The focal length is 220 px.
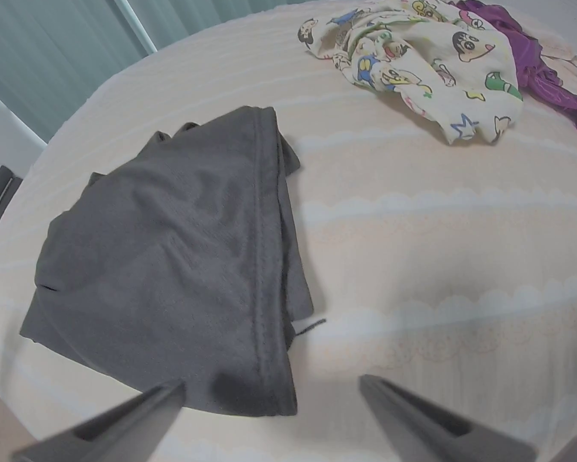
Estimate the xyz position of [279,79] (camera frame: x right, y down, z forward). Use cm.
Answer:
(-0.8, -21.0, 28.3)

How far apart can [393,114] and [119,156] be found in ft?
1.202

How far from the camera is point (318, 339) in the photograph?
0.365ft

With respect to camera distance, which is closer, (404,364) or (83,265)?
(404,364)

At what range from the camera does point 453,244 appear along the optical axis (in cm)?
12.6

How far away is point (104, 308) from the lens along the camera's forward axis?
0.118 m

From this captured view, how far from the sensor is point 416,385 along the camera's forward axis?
0.089 m

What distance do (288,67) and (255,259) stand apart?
321 millimetres

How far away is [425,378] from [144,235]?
0.194m

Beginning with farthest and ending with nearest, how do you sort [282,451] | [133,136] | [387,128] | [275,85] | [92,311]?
[133,136], [275,85], [387,128], [92,311], [282,451]

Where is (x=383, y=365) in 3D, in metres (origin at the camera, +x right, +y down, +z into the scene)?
(0.051, 0.067, 0.098)

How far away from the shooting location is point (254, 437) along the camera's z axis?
86 millimetres

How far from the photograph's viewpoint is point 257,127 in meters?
0.152

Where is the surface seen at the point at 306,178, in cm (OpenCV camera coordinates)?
(1.4, -4.1, 17.5)

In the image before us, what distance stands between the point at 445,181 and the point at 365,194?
2.59 inches

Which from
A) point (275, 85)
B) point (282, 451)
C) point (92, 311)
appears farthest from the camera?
point (275, 85)

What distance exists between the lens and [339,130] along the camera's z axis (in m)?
0.199

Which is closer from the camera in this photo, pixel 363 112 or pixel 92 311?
pixel 92 311

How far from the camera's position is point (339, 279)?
128mm

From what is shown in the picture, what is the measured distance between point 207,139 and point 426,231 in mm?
164

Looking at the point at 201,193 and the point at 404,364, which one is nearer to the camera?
the point at 404,364

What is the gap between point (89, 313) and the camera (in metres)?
0.118

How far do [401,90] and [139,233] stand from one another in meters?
0.240
